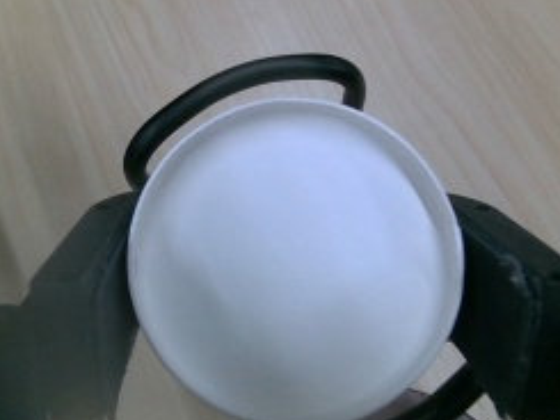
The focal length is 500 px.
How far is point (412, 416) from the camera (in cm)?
9.3
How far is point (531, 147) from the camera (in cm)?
24.5
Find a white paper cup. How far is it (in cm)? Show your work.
Location: (296, 256)
Edges: (178, 379), (409, 148)
Size in pixels = sqrt((409 - 178)**2 + (379 - 148)**2) = 327 px
Real size ~ 5.2 cm
Distance from the camera = focal length * real size / size in pixels = 500 * 5.2 / 327 = 8.0 cm
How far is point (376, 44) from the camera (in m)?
0.27
